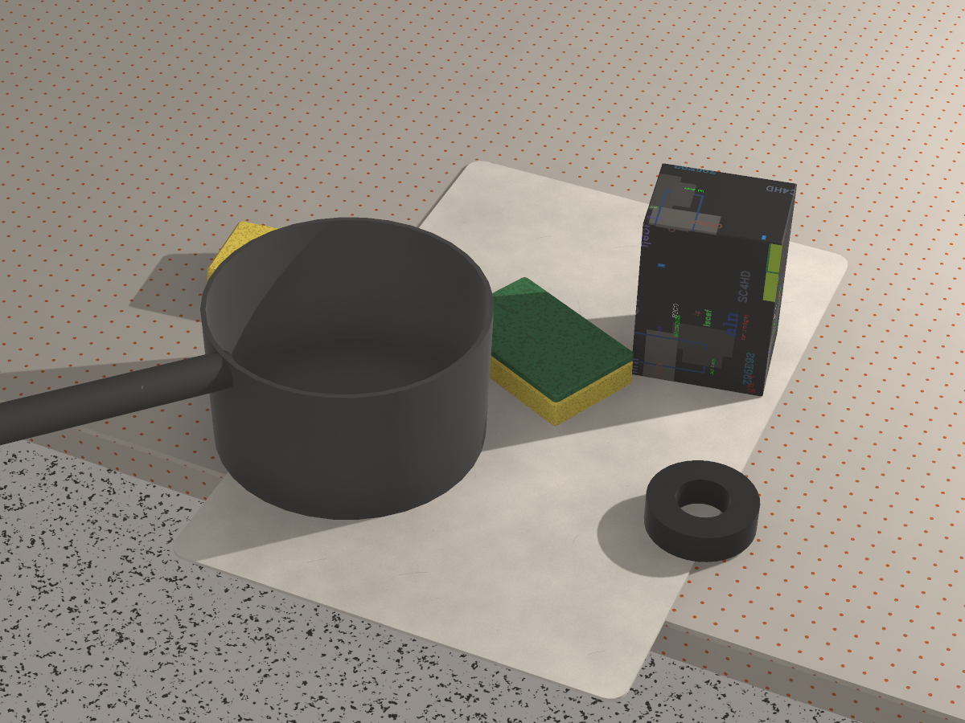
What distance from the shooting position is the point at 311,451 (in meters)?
1.28

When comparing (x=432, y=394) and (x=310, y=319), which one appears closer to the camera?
(x=432, y=394)

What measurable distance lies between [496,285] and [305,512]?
248 millimetres

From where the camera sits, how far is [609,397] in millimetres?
1400

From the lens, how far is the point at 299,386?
1.40 m

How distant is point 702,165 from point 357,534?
44.6 centimetres

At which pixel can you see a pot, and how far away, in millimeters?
(329,341), 1430 millimeters

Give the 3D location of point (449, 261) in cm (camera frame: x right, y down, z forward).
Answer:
(-2.0, -6.0, 136.5)

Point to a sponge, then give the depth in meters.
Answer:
[552, 353], 1.391 meters

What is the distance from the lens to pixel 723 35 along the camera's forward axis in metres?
1.74

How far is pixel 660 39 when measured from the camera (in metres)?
1.73

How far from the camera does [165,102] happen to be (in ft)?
5.41

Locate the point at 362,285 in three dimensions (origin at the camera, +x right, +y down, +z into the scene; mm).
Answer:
(-75, -47, 1406)

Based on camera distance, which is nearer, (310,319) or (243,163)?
(310,319)

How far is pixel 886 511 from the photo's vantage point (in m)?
1.33

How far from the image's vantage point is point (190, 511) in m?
2.47

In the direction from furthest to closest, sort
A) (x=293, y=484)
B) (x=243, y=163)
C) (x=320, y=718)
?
(x=320, y=718) > (x=243, y=163) > (x=293, y=484)

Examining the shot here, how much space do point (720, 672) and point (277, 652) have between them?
1110mm

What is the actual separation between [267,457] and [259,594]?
1.10 meters
